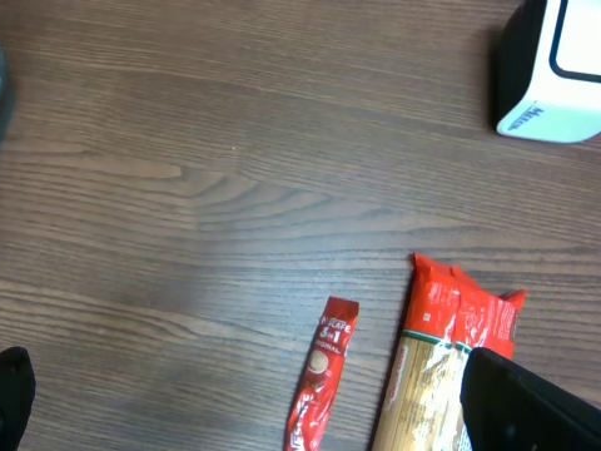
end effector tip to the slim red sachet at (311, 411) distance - 241 millimetres
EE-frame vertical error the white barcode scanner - up: 61 millimetres
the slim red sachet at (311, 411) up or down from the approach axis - down
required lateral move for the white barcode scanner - right
